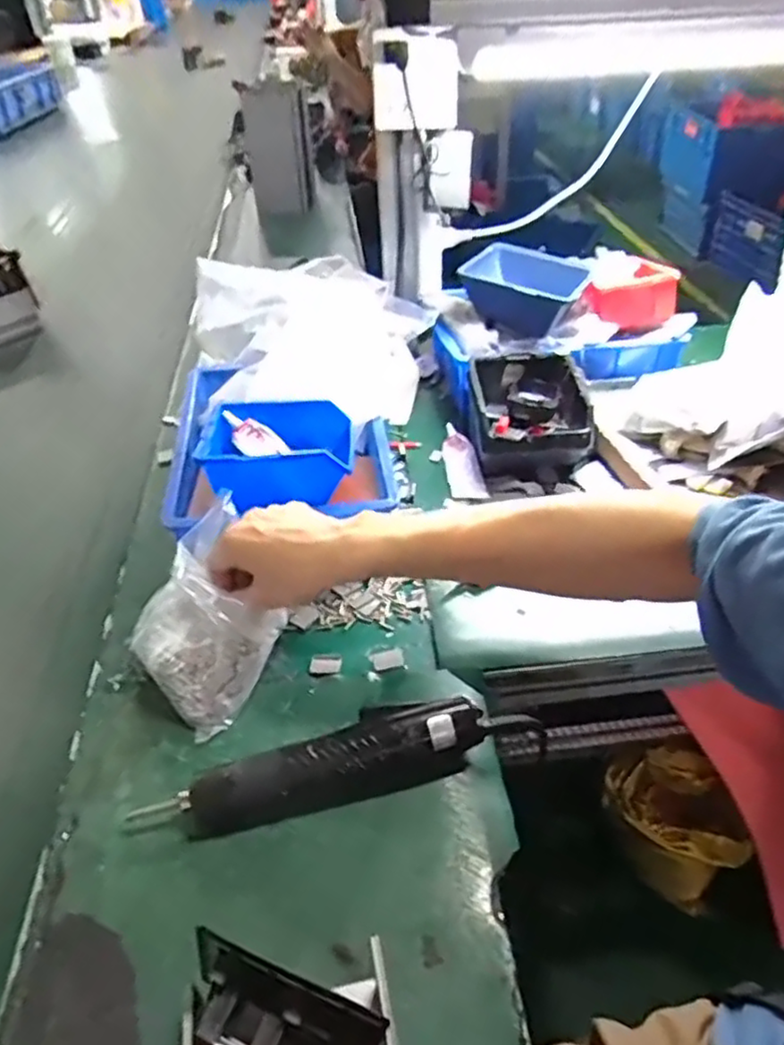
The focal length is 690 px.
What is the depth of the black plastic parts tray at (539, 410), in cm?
78.4
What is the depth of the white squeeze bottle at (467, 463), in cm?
78.5
